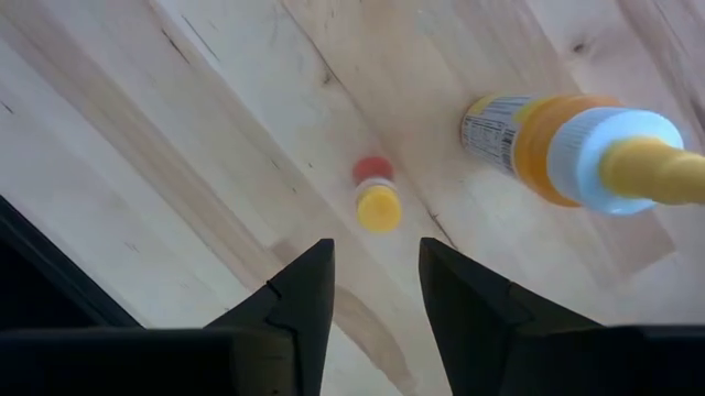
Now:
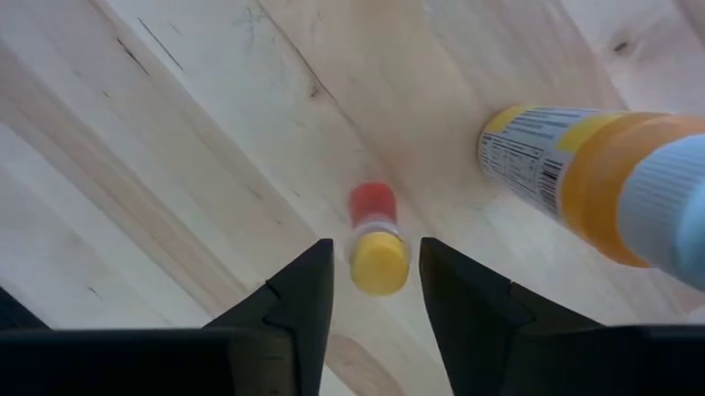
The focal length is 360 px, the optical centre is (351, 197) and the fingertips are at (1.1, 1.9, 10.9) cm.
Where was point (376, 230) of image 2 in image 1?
[376, 184]
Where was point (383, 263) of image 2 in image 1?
[382, 207]
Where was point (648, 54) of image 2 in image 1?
[601, 54]
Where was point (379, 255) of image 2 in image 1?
[379, 201]
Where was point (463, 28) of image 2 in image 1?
[450, 28]
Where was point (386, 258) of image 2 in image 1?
[384, 205]
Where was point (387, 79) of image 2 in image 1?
[387, 69]
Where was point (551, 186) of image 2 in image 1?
[507, 148]
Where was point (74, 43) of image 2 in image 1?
[126, 34]
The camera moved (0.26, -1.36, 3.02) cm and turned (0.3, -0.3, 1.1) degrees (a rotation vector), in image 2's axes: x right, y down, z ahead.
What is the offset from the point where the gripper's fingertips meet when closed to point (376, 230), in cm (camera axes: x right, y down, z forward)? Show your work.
In image 1: (376, 184)
Lens distortion: small
Corrected for the turn = (376, 184) rotated by (-0.3, 0.3, -1.1) degrees = (378, 185)
Disparity in y = 185 - 230 = -45 px
Pixels from centre = 185 - 197 = -12 px
Depth = (focal length * move down - pixels from centre * move ahead) / disparity = (360 * (-1.36) - (-12) * 3.02) / (-45) = (-489.6 - (-36.24)) / (-45) = -453.36 / (-45) = 10.1 cm
Right of the camera = (x - centre x) * depth / focal length = (376 - 351) * 10.1 / 360 = 0.7 cm
Down from the camera = (y - centre y) * depth / focal length = (230 - 197) * 10.1 / 360 = 0.9 cm
Offset = (right, down, depth) - fingertips = (0.7, 0.9, 10.1) - (1.1, 1.9, 10.9) = (-0.4, -1.0, -0.8) cm
Between the fingers? maybe
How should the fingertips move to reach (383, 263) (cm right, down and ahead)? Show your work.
In image 1: (382, 207)
Lens distortion: small
Corrected for the turn = (382, 207) rotated by (-0.3, 0.3, -1.1) degrees = (384, 208)
Disparity in y = 208 - 263 = -55 px
Pixels from centre = 208 - 197 = 11 px
Depth = (focal length * move down - pixels from centre * move ahead) / disparity = (360 * (-1.36) - 11 * 3.02) / (-55) = (-489.6 - 33.22) / (-55) = -522.82 / (-55) = 9.5 cm
Right of the camera = (x - centre x) * depth / focal length = (383 - 351) * 9.5 / 360 = 0.8 cm
Down from the camera = (y - centre y) * depth / focal length = (263 - 197) * 9.5 / 360 = 1.7 cm
Offset = (right, down, depth) - fingertips = (0.8, 1.7, 9.5) - (1.1, 1.9, 10.9) = (-0.3, -0.2, -1.4) cm
Between the fingers? yes
